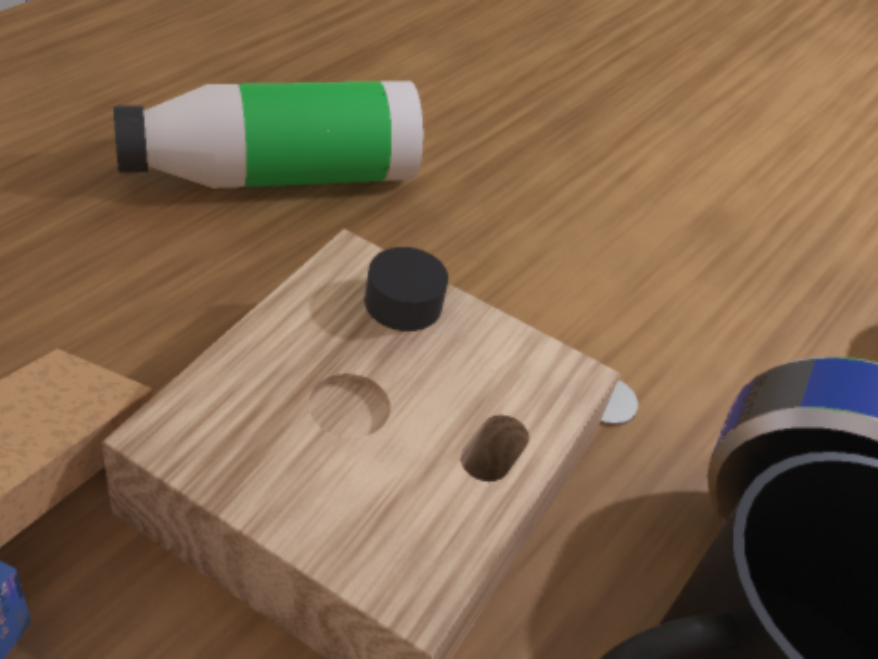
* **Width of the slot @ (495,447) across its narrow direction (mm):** 17
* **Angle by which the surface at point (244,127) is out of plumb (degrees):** 45
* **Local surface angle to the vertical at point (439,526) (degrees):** 90
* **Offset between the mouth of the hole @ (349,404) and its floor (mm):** 5
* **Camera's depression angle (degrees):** 45
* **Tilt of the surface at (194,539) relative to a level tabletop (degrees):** 90
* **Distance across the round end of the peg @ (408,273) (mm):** 30
